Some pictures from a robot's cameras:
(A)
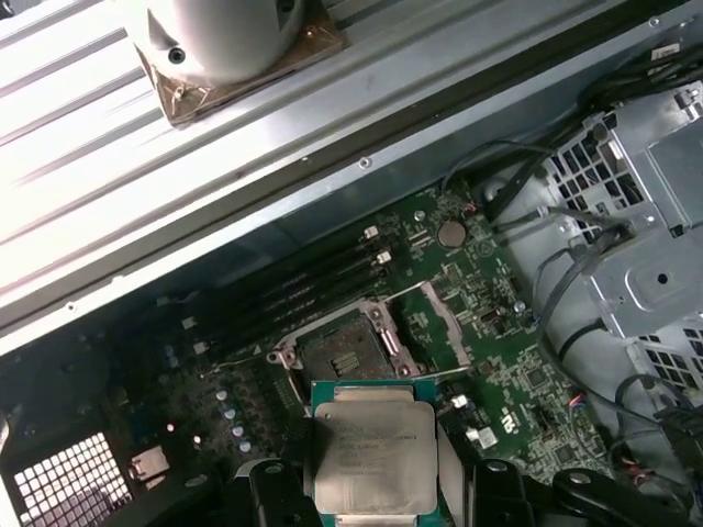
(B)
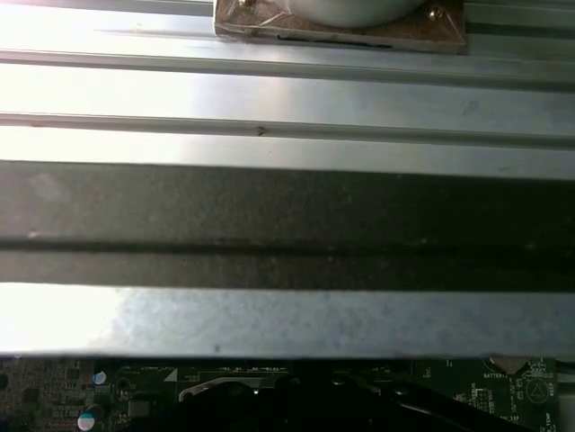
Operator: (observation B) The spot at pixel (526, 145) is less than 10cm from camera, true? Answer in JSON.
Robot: {"result": false}
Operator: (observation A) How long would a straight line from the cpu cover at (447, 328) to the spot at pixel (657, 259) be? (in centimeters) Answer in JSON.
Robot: {"result_cm": 13.8}
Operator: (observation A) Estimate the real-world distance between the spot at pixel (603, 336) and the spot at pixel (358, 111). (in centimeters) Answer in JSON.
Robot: {"result_cm": 26.3}
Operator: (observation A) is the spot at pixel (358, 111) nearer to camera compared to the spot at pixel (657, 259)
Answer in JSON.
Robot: {"result": false}
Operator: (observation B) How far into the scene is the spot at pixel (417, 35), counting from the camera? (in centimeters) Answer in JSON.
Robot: {"result_cm": 22.2}
